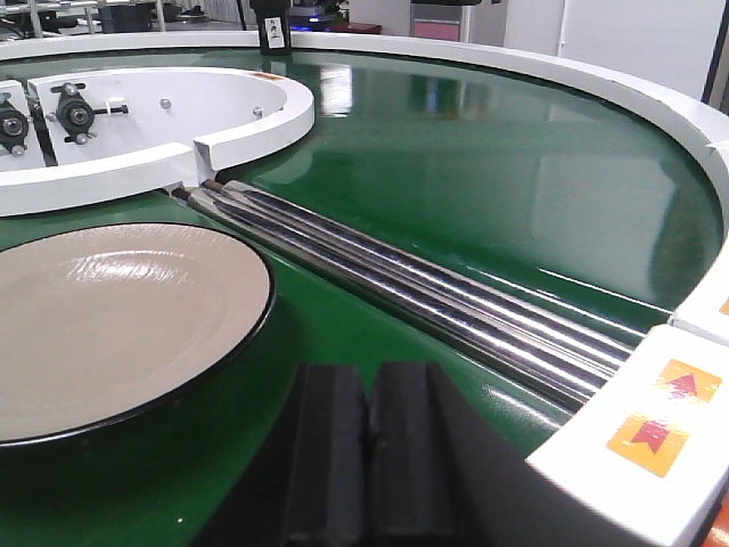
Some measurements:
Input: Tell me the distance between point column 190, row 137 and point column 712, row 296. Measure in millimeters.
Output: The vector from point column 190, row 137 to point column 712, row 296 has a length of 979 mm.
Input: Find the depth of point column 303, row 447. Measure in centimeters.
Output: From the viewpoint of this photo, point column 303, row 447 is 8.8 cm away.
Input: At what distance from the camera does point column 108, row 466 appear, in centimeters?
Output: From the viewpoint of this photo, point column 108, row 466 is 29.8 cm away.
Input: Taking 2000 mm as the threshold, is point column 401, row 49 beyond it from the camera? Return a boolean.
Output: False
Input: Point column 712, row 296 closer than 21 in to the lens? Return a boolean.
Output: True
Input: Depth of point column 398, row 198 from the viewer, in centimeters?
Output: The range from the camera to point column 398, row 198 is 61.5 cm.
